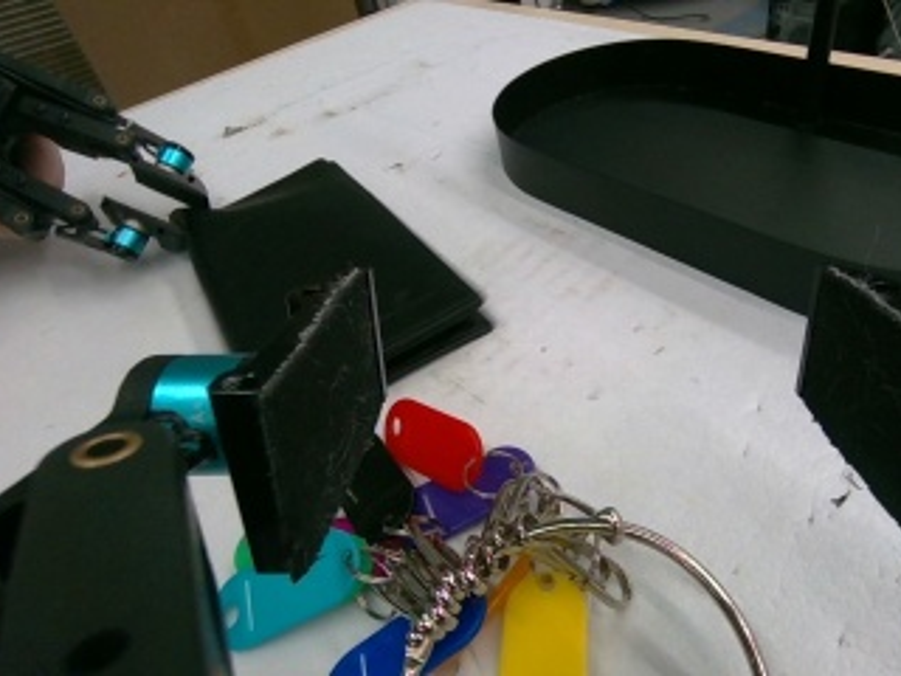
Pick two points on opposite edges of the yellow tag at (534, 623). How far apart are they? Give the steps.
Real size ≈ 2.1 cm
Opposite edges: (505, 623), (587, 623)
Size in the image = 587 − 505 = 82 px
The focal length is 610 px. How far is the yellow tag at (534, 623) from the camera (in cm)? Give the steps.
Distance = focal length × real size / size in the image = 610 × 2.1 / 82 = 15.6 cm
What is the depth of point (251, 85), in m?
0.524
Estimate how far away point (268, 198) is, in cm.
33.2
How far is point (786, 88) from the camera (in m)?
0.349
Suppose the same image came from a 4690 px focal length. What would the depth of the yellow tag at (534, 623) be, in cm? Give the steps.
Distance = focal length × real size / size in the image = 4690 × 2.1 / 82 = 120.1 cm
